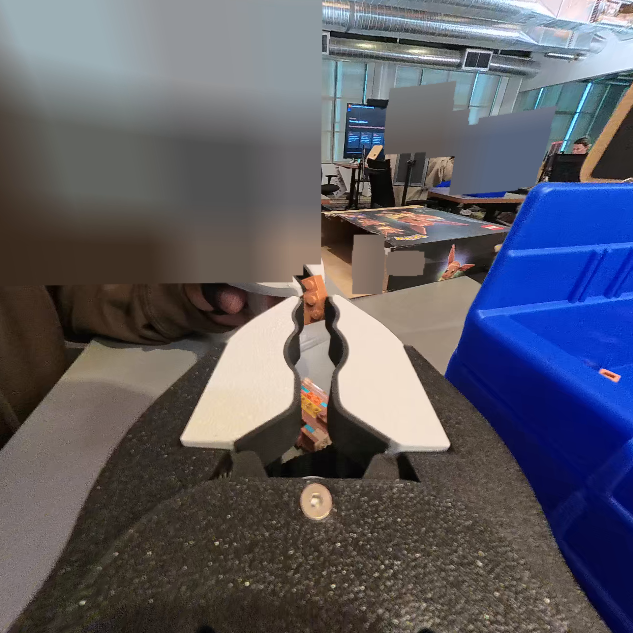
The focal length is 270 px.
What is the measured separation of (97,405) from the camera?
0.23 metres

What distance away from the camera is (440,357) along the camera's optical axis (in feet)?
0.95

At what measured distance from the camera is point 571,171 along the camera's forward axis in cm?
279.9

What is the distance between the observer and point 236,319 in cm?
26.2

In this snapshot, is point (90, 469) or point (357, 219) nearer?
point (90, 469)

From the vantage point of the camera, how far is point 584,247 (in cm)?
11.5

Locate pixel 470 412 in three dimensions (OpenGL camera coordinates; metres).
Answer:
(0.042, -0.026, -0.072)

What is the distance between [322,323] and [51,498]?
0.27m

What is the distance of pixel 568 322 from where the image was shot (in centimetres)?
13.3

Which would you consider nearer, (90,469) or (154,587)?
(154,587)

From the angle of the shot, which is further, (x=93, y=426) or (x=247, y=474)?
(x=93, y=426)

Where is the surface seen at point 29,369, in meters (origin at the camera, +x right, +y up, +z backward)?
(-0.251, -0.046, -0.232)

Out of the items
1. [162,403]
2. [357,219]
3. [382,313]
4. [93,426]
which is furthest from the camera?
[357,219]

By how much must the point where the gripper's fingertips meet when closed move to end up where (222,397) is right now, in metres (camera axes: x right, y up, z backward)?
(-0.026, -0.031, 0.070)

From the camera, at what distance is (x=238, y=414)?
70 millimetres

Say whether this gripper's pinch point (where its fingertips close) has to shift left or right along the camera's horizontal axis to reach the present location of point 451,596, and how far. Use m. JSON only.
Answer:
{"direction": "right", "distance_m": 0.021}

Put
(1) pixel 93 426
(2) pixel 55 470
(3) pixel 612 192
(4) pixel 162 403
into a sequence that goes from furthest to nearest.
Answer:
(1) pixel 93 426 → (2) pixel 55 470 → (3) pixel 612 192 → (4) pixel 162 403

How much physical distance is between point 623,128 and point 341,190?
194.21 inches

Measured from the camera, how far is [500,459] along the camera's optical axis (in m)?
0.06

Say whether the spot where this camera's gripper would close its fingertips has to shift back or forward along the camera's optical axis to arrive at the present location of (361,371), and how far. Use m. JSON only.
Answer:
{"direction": "back", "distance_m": 0.060}

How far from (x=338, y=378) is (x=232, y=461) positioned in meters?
0.04

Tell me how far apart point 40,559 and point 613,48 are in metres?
8.08

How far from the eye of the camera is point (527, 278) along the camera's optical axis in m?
0.12

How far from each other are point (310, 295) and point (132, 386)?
0.21 m

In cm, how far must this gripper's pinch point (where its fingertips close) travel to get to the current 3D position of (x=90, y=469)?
19.6

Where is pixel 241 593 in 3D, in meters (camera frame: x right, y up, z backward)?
(-0.011, -0.041, -0.040)
